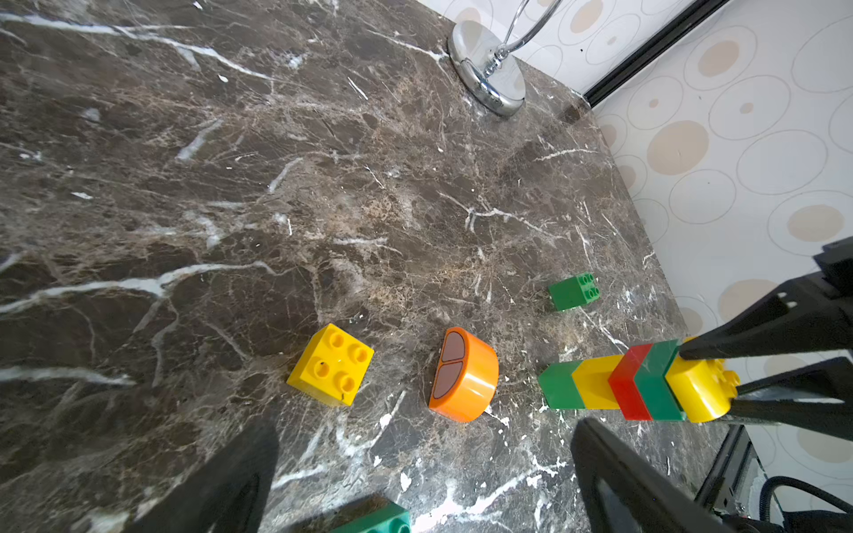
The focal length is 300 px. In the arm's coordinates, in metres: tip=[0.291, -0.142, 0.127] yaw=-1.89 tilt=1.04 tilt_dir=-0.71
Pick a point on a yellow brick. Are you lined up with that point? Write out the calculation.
Yellow brick: at (591, 376)
Where the gripper would land if lowered vertically: (320, 429)
Gap right in the picture ≈ 0.215 m
Gap up in the picture ≈ 0.037 m
Picture right, in the arm's axes = (cos(yaw), sin(yaw)) = (cos(-1.89), sin(-1.89)) = (-0.314, -0.949)
Picture up, in the arm's axes = (-sin(yaw), cos(yaw)) = (0.949, -0.314)
Move = gap right * picture right + gap up * picture up = 0.215 * (-0.314, -0.949) + 0.037 * (0.949, -0.314) = (-0.032, -0.216) m
Target = tip + move = (0.291, -0.142) + (-0.032, -0.216) = (0.259, -0.358) m
Distance to move = sqrt((-0.032)^2 + (-0.216)^2) = 0.218 m
Lined up (within 0.02 m)? 0.218 >= 0.02, so no
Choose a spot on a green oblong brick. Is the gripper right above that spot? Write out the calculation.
Green oblong brick: at (662, 404)
Where the gripper would land if lowered vertically: (320, 429)
Gap right in the picture ≈ 0.209 m
Gap up in the picture ≈ 0.013 m
Picture right, in the arm's axes = (cos(yaw), sin(yaw)) = (cos(-1.89), sin(-1.89)) = (-0.314, -0.949)
Picture up, in the arm's axes = (-sin(yaw), cos(yaw)) = (0.949, -0.314)
Move = gap right * picture right + gap up * picture up = 0.209 * (-0.314, -0.949) + 0.013 * (0.949, -0.314) = (-0.053, -0.202) m
Target = tip + move = (0.291, -0.142) + (-0.053, -0.202) = (0.238, -0.344) m
Distance to move = sqrt((-0.053)^2 + (-0.202)^2) = 0.209 m
Lined up (within 0.02 m)? 0.209 >= 0.02, so no
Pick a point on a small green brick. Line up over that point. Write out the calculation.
Small green brick: at (575, 291)
Where the gripper would land if lowered vertically: (320, 429)
Gap right in the picture ≈ 0.262 m
Gap up in the picture ≈ 0.129 m
Picture right, in the arm's axes = (cos(yaw), sin(yaw)) = (cos(-1.89), sin(-1.89)) = (-0.314, -0.949)
Picture up, in the arm's axes = (-sin(yaw), cos(yaw)) = (0.949, -0.314)
Move = gap right * picture right + gap up * picture up = 0.262 * (-0.314, -0.949) + 0.129 * (0.949, -0.314) = (0.040, -0.289) m
Target = tip + move = (0.291, -0.142) + (0.040, -0.289) = (0.331, -0.431) m
Distance to move = sqrt(0.040^2 + (-0.289)^2) = 0.292 m
Lined up already (within 0.02 m)? 0.292 >= 0.02, so no
